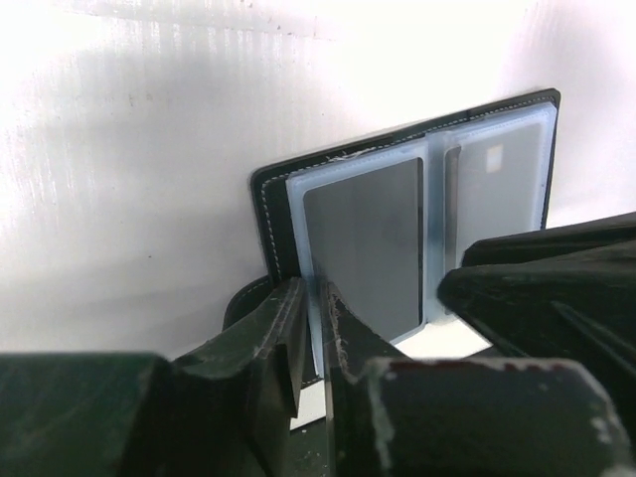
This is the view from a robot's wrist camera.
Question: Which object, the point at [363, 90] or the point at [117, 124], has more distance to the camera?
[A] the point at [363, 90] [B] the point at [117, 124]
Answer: [A]

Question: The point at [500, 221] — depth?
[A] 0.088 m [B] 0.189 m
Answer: [B]

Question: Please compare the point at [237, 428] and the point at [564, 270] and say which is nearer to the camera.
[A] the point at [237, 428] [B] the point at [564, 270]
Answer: [A]

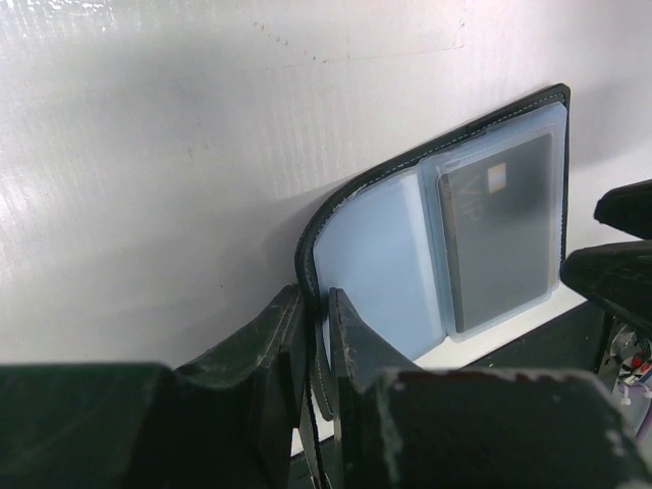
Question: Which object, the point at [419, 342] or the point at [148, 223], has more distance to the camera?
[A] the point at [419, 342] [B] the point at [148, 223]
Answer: [A]

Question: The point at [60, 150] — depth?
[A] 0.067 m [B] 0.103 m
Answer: [B]

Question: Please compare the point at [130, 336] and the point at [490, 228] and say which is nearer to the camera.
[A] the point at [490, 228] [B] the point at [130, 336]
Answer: [B]

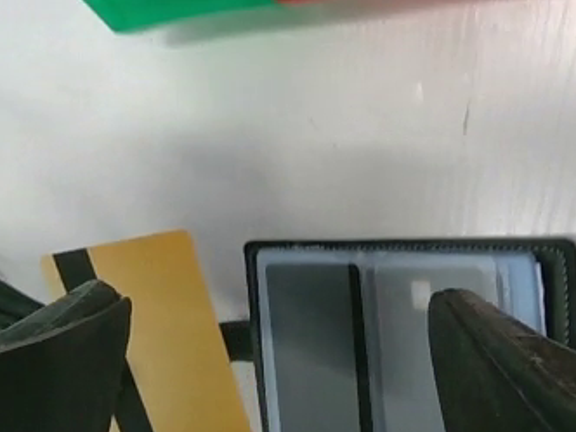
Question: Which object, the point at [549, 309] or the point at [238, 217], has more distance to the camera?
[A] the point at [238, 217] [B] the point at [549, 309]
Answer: [A]

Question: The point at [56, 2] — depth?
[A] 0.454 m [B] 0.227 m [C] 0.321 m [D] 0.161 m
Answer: [A]

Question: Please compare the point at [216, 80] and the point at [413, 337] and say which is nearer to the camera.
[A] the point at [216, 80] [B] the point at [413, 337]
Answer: [B]

